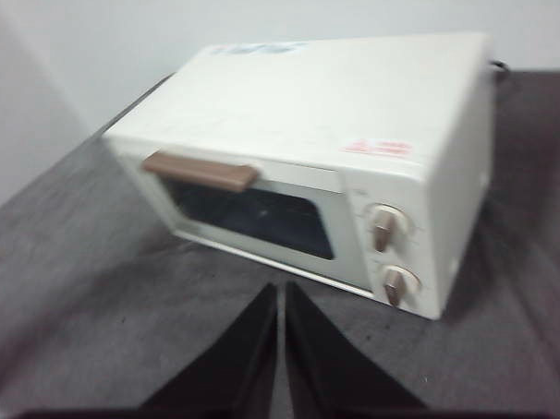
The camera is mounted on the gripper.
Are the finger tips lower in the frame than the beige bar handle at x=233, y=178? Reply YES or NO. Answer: YES
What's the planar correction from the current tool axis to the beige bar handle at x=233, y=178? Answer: 1.6 in left, 1.8 in down
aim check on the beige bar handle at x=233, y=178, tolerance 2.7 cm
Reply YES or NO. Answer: NO
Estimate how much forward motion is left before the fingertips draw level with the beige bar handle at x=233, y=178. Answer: Approx. 9.5 in
